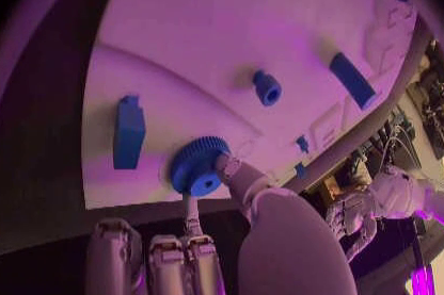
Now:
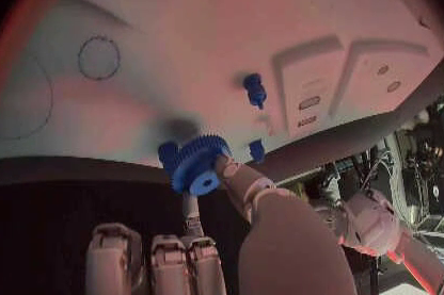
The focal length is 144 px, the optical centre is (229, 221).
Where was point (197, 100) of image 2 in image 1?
[275, 156]
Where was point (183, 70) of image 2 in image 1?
[273, 146]
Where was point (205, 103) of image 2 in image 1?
[278, 156]
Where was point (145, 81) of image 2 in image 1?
[258, 154]
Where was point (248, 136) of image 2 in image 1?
[294, 163]
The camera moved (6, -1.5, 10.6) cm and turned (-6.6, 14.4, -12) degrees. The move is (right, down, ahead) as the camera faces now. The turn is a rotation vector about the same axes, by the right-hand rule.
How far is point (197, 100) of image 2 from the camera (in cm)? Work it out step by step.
In image 1: (275, 156)
Lens distortion: too large to triangulate
Depth ≈ 9.6 cm
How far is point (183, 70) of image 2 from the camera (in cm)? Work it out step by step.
In image 1: (273, 146)
Lens distortion: too large to triangulate
Depth ≈ 6.8 cm
